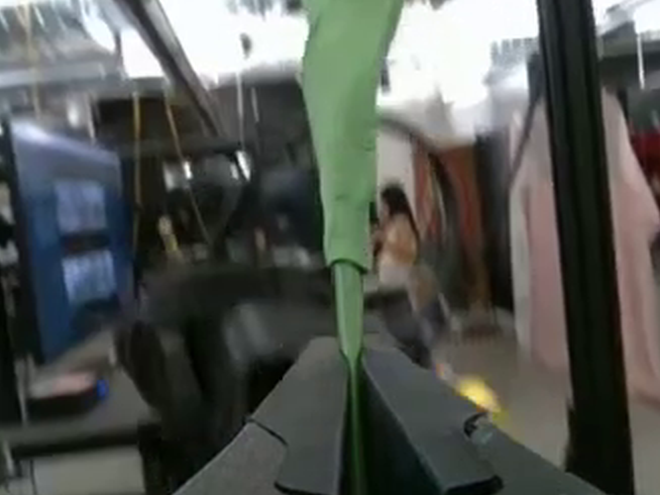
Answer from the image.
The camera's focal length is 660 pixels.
### the point at (588, 267) or the point at (23, 338) nearer to camera
Answer in JSON.
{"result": "point at (588, 267)"}

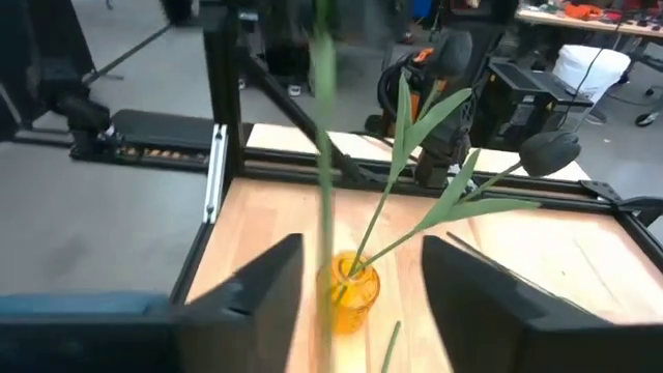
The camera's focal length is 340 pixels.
### the point at (40, 268) or the point at (149, 217) nearer to camera
Answer in JSON.
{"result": "point at (40, 268)"}

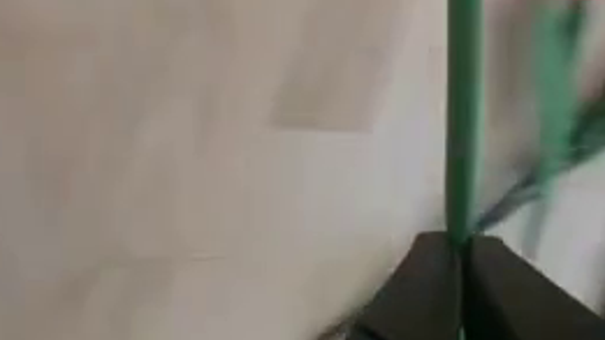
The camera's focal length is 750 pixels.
### the point at (26, 285) or the point at (376, 114) nearer to camera
Answer in JSON.
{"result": "point at (26, 285)"}

